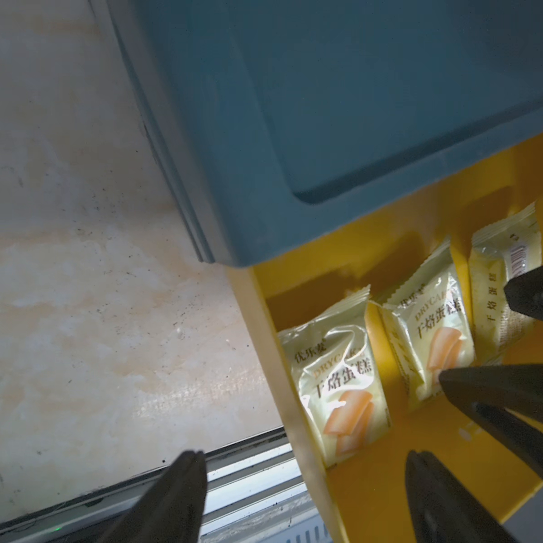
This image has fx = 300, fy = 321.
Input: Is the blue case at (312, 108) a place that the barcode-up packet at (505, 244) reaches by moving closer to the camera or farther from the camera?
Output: closer
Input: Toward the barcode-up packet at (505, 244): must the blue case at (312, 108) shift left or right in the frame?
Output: right
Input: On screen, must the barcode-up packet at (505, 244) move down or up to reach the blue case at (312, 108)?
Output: up
